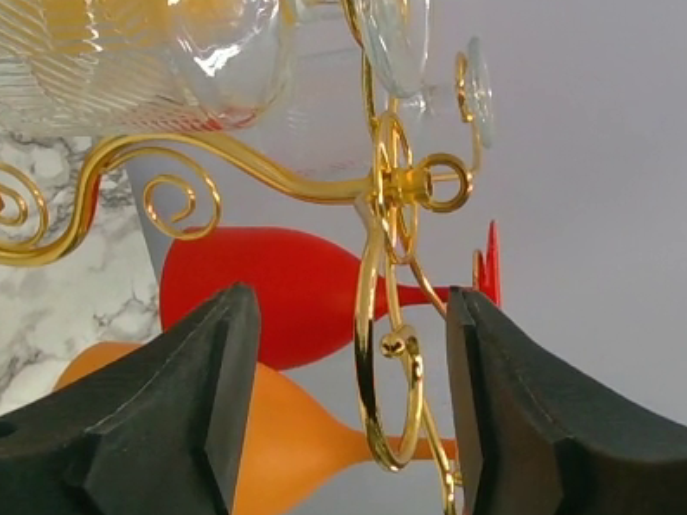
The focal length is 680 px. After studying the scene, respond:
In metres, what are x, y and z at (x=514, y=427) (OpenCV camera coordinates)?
(0.020, 0.020, 0.081)

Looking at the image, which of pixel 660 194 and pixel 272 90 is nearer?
pixel 272 90

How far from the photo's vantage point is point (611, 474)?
48 mm

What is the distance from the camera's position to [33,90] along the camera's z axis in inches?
7.22

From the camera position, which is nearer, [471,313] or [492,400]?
[492,400]

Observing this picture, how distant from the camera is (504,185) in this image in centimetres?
53.8

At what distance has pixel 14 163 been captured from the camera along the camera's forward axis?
492 mm

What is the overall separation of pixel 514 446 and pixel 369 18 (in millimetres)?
103

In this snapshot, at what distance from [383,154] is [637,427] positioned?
0.600 ft

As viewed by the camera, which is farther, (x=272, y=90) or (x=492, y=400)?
(x=272, y=90)

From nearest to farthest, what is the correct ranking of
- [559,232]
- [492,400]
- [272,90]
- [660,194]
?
[492,400] < [272,90] < [660,194] < [559,232]

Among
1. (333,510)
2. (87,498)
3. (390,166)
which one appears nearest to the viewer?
(87,498)

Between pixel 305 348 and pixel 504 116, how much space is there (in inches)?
10.48

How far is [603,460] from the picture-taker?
0.167 feet

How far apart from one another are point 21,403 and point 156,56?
1.321 feet

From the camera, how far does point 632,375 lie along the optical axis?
57.0 centimetres

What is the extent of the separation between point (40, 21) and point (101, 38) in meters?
0.016

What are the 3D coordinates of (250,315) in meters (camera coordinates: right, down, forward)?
(-0.019, 0.012, 0.143)

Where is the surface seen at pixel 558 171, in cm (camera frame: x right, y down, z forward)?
(16.8, -6.7, 51.9)

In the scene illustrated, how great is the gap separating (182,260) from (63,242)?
6.1 cm

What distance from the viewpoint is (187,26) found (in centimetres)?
16.7

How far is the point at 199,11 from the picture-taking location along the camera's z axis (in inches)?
6.56

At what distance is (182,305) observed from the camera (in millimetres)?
353
